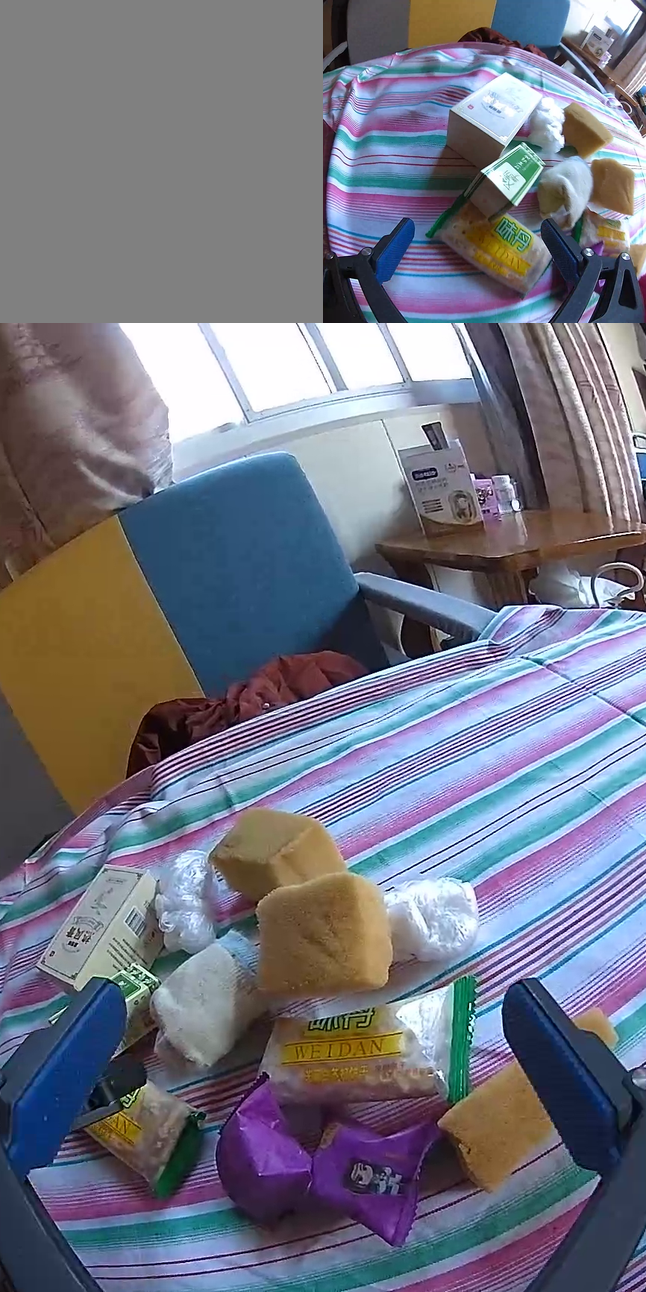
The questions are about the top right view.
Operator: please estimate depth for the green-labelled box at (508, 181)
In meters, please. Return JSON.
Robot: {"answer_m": 0.098}
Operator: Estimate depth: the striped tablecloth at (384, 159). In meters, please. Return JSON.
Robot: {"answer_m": 0.127}
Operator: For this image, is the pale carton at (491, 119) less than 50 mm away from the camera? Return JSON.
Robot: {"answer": false}
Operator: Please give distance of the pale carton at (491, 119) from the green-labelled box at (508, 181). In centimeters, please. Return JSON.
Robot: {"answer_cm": 4.9}
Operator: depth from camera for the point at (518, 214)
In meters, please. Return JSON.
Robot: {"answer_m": 0.138}
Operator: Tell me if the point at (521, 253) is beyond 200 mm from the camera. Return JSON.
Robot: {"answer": false}
